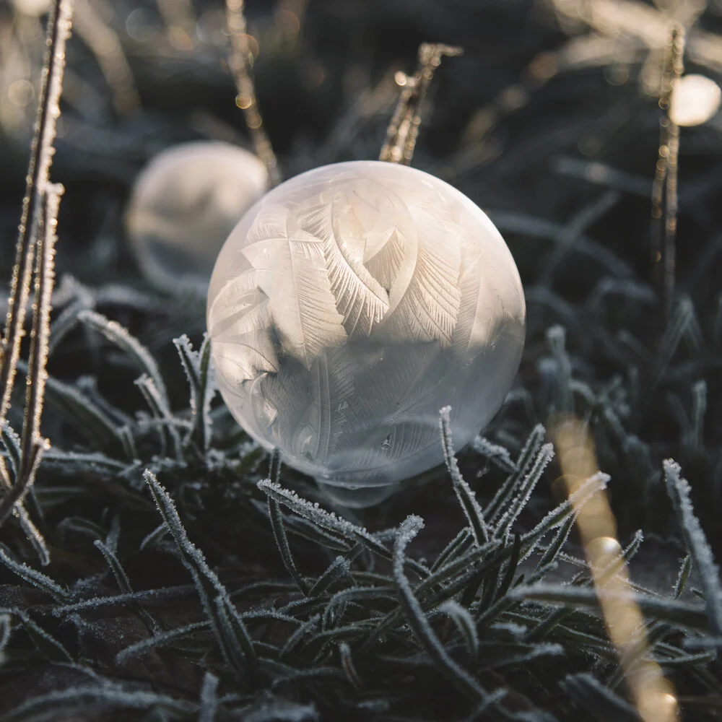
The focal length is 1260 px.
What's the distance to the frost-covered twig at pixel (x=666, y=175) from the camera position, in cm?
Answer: 23.5 cm
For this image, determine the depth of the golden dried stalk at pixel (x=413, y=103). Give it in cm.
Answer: 23.0 cm
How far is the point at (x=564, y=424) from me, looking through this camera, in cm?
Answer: 23.6 cm
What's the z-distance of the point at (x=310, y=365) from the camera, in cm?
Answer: 18.9 cm
